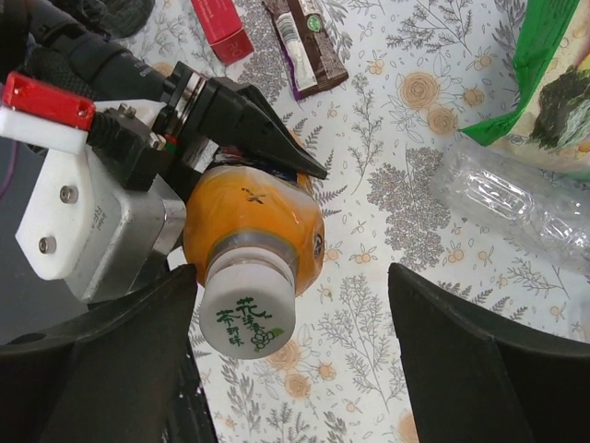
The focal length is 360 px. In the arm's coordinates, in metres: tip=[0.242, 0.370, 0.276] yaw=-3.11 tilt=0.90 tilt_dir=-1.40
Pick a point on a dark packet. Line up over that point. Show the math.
Dark packet: at (316, 68)
Going straight down, the gripper lands at: (291, 272)
Error right in the picture ≈ -0.019 m, after correcting for the viewing angle (in raw pixels, the point is right of the landing spot)
Error up in the picture ≈ 0.192 m
Picture right, in the arm's axes = (cos(yaw), sin(yaw)) = (cos(-3.11), sin(-3.11)) = (-1.000, -0.032)
Picture up, in the arm's axes = (-sin(yaw), cos(yaw)) = (0.032, -1.000)
Move = error right · picture right + error up · picture up = -0.019 · (-1.000, -0.032) + 0.192 · (0.032, -1.000) = (0.025, -0.191) m
New position = tip + move = (0.242, 0.370) + (0.025, -0.191) = (0.267, 0.179) m
Length of the move = √(0.025² + (-0.191)²) = 0.193 m
Lined up to begin with (within 0.02 m)? 0.193 ≥ 0.02, so no
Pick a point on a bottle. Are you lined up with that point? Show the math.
Bottle: at (254, 223)
Going straight down, the gripper lands at: (291, 272)
Error right in the picture ≈ -0.011 m
Error up in the picture ≈ 0.020 m
Picture right, in the arm's axes = (cos(yaw), sin(yaw)) = (cos(-3.11), sin(-3.11)) = (-1.000, -0.032)
Picture up, in the arm's axes = (-sin(yaw), cos(yaw)) = (0.032, -1.000)
Move = error right · picture right + error up · picture up = -0.011 · (-1.000, -0.032) + 0.020 · (0.032, -1.000) = (0.012, -0.020) m
New position = tip + move = (0.242, 0.370) + (0.012, -0.020) = (0.254, 0.350) m
Length of the move = √(0.012² + (-0.020)²) = 0.023 m
Lined up (within 0.02 m)? 0.023 ≥ 0.02, so no
